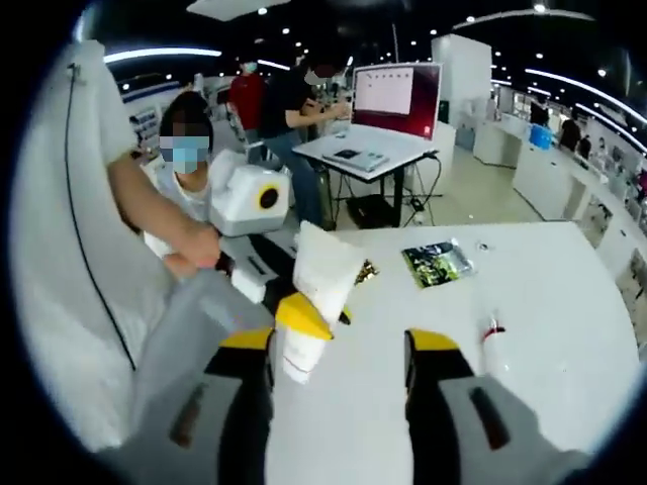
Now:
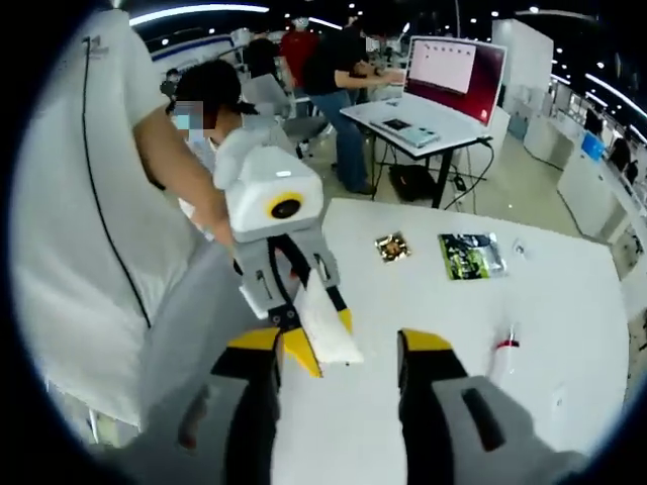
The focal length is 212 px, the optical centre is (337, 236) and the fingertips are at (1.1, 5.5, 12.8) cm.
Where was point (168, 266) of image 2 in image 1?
[147, 307]
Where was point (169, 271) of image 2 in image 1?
[148, 315]
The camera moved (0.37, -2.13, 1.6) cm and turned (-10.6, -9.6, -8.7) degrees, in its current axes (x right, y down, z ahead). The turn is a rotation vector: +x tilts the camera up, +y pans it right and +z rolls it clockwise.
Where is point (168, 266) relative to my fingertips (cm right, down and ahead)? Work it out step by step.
In image 1: (147, 307)
Lens distortion: too large to triangulate
Depth by eye ≈ 22.1 cm
Right of the camera ≈ -23.3 cm
Down from the camera ≈ 4.1 cm
From the fingertips = (right, down, depth) - fingertips = (-23.3, 4.1, 22.1) - (1.1, 5.5, 12.8) = (-24.4, -1.4, 9.3) cm
Would the fingertips close on that exact spot? no
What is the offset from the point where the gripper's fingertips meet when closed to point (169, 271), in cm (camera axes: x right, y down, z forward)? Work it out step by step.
In image 1: (148, 315)
Lens distortion: too large to triangulate
Depth by eye ≈ 22.2 cm
Right of the camera ≈ -23.3 cm
Down from the camera ≈ 4.8 cm
From the fingertips = (right, down, depth) - fingertips = (-23.3, 4.8, 22.2) - (1.1, 5.5, 12.8) = (-24.4, -0.7, 9.4) cm
Would the fingertips close on that exact spot? no
